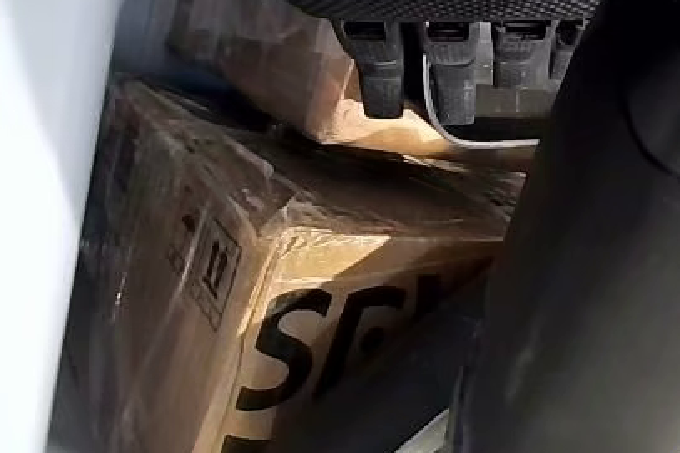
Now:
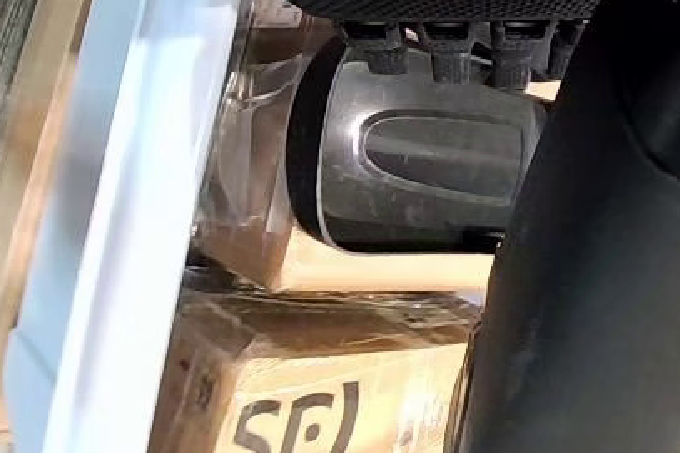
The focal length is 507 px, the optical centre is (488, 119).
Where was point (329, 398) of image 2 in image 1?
[399, 295]
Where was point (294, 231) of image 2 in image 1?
hidden
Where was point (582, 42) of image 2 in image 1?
on the gripper
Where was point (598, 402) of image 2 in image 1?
on the gripper
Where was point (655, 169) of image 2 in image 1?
on the gripper
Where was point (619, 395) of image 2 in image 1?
on the gripper
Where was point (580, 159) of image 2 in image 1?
on the gripper
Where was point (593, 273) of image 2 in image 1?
on the gripper
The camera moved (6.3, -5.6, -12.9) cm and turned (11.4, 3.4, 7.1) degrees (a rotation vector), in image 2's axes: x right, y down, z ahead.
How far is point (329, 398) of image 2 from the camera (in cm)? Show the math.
Match in image 1: (399, 295)
Lens distortion: small
Corrected for the turn = (399, 295) rotated by (-11.4, -3.4, -7.1) degrees = (389, 434)
Parallax in x = 389 - 329 = 60 px
Pixels from centre = 389 - 488 = -99 px
Depth = (focal length · move right - pixels from centre · move ahead) / parallax = (507 · 6.3 - (-99) · (-12.9)) / 60 = (3194.1 - 1277.1) / 60 = 1917 / 60 = 31.9 cm
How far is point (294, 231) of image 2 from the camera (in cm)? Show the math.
Match in image 1: hidden, so can't triangulate
Depth ≈ 34.7 cm
